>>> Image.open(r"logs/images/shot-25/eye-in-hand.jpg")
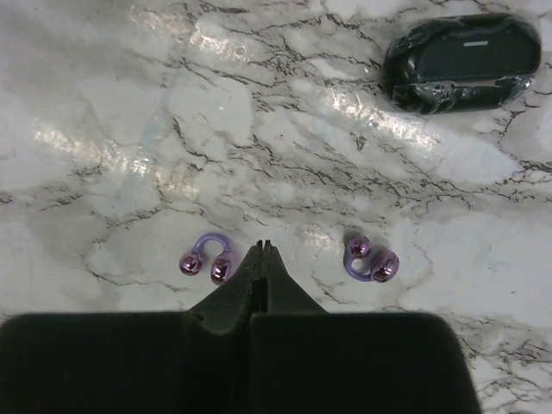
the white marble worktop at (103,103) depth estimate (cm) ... 16.1
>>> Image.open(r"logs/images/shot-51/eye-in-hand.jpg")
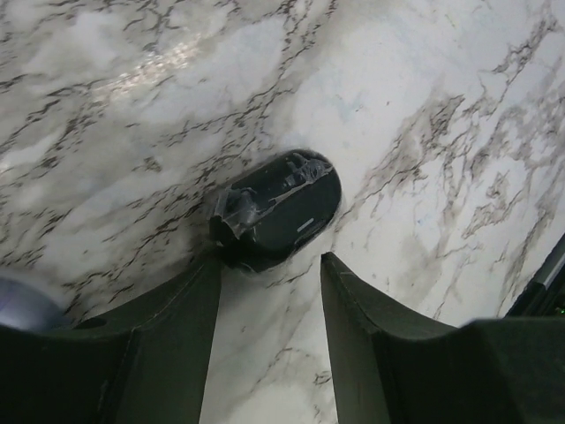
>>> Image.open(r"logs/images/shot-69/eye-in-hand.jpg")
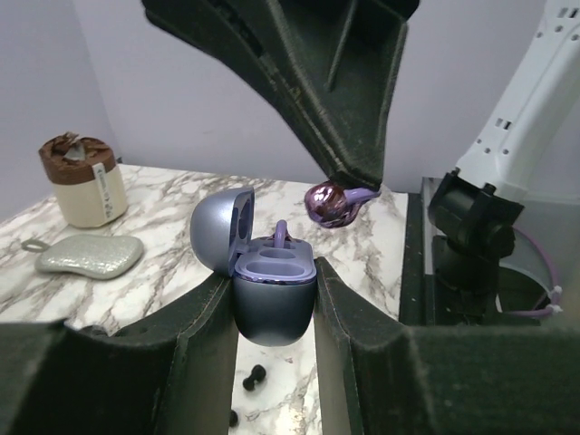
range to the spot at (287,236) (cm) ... 14.7
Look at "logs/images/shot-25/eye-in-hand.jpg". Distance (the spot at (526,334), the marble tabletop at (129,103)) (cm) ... 26.8
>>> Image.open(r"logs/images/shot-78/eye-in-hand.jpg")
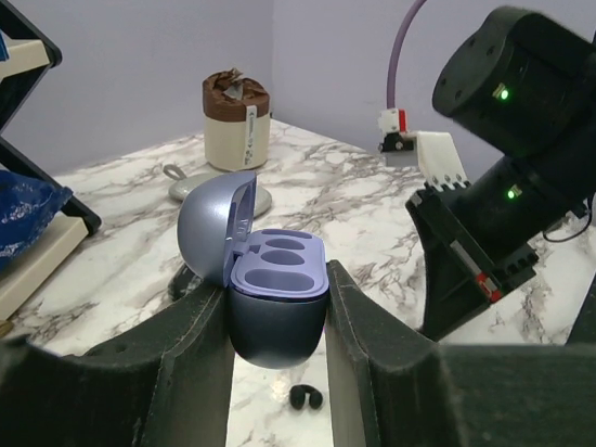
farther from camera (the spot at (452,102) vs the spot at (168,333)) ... spot at (452,102)
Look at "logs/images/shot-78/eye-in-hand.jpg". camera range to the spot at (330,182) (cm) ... 68.8
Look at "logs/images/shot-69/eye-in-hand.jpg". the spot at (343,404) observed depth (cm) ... 6.1
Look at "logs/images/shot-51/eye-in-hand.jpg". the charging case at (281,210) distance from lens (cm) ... 13.4
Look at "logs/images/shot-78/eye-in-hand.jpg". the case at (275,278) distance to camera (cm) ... 11.7
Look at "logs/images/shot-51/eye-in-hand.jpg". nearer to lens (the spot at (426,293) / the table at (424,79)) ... table at (424,79)
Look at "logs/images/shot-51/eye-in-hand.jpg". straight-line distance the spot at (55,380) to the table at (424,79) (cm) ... 22.5
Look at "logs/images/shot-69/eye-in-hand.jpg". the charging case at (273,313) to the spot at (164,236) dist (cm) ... 52.4
